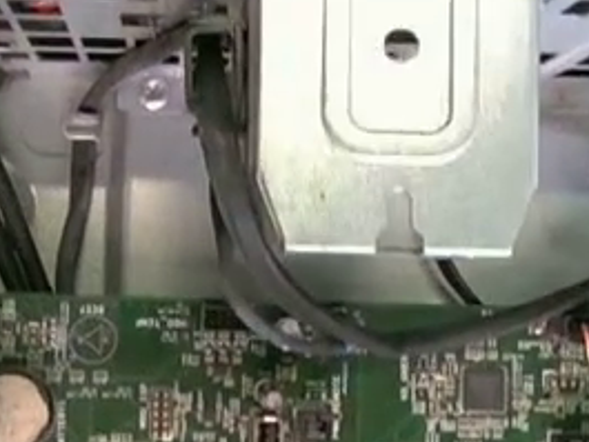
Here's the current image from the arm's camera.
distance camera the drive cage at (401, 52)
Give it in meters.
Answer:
0.16 m
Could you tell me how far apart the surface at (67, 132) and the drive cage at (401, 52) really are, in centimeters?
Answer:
11 cm
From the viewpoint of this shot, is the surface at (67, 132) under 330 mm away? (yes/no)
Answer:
Yes
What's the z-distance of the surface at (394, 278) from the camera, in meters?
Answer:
0.25 m
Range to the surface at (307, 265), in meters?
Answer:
0.24 m
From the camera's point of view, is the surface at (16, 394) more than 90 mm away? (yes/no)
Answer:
Yes
